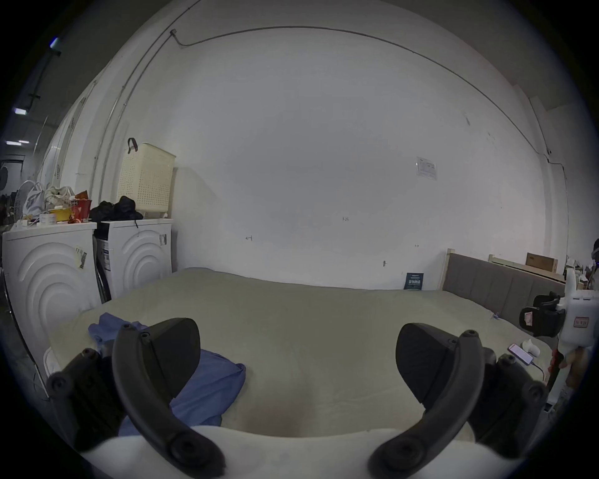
Let me know whether the point at (282, 321) is farther from the camera than 100 cm. Answer: nope
Depth estimate for the point at (302, 95), please. Report lengths in cm. Answer: 107.6 cm
nearer the camera? the point at (430, 331) or the point at (309, 233) Answer: the point at (430, 331)
Kindly provide the distance between the point at (430, 331) and the point at (309, 233). Report lengths in cm. Answer: 112.1 cm
Give the depth of the point at (331, 238) relative to the camera. Report lengths in cm. Answer: 117.7 cm
How far back from the lens is the point at (248, 125) (cm)? Answer: 111.3 cm
At what distance from the camera does the point at (374, 218) appear (cm)? Answer: 116.0 cm
